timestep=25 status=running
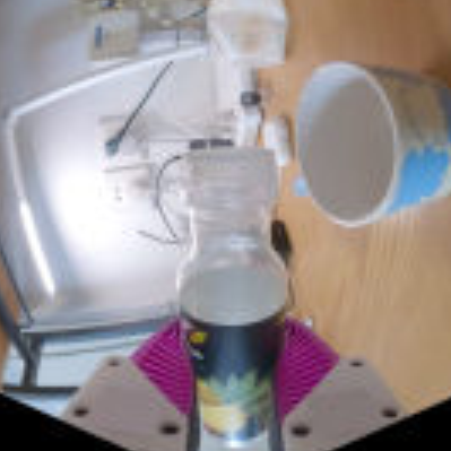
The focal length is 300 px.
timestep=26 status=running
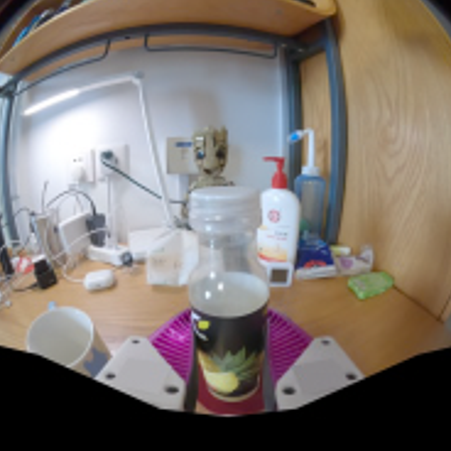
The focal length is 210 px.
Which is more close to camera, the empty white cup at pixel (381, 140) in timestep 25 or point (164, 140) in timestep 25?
empty white cup at pixel (381, 140) in timestep 25
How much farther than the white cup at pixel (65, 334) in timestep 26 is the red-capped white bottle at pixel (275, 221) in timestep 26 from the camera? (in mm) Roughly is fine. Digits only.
197
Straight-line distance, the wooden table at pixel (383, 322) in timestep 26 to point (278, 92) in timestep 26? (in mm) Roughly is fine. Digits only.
602
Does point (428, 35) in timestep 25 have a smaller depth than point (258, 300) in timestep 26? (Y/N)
N
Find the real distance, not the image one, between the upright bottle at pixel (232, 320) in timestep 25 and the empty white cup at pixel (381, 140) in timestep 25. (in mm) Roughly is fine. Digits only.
147
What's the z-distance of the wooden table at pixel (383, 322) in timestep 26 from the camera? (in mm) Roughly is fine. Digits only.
215
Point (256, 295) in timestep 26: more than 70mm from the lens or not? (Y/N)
Y
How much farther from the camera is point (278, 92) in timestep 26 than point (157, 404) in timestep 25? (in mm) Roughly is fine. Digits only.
433
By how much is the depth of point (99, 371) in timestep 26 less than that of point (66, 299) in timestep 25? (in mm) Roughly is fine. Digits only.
450
